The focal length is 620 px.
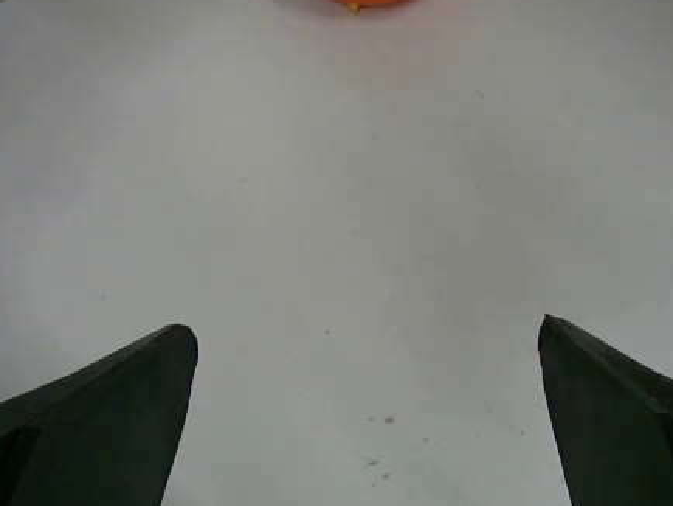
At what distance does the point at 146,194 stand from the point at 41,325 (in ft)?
0.388

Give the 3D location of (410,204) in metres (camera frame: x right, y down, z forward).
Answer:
(0.053, -0.035, 0.434)

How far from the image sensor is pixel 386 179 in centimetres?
44.6

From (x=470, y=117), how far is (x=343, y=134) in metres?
0.097

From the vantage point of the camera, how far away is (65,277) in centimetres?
45.8

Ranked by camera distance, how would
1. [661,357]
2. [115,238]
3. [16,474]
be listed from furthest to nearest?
1. [115,238]
2. [661,357]
3. [16,474]

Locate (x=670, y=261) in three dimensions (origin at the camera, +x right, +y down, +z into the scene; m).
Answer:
(0.219, 0.006, 0.383)

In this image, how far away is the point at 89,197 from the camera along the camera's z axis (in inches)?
19.06

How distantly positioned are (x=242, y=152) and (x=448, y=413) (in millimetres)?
248

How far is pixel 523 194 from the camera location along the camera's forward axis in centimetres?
42.2

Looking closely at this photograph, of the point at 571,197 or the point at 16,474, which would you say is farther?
the point at 571,197

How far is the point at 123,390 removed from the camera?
113 millimetres

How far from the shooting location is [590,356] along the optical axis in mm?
111

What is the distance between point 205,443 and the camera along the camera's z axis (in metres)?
0.390

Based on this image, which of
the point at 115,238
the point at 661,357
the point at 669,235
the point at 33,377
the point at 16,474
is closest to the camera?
the point at 16,474

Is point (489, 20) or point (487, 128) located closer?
point (487, 128)

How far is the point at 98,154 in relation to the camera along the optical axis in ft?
1.641

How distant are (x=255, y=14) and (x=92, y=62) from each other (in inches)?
5.74

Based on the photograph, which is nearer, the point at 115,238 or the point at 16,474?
the point at 16,474

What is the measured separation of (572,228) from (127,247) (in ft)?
1.040

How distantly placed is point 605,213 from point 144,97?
0.373 metres

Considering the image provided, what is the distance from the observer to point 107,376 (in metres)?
0.110

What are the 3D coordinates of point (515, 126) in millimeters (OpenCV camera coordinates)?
(133, -94, 446)
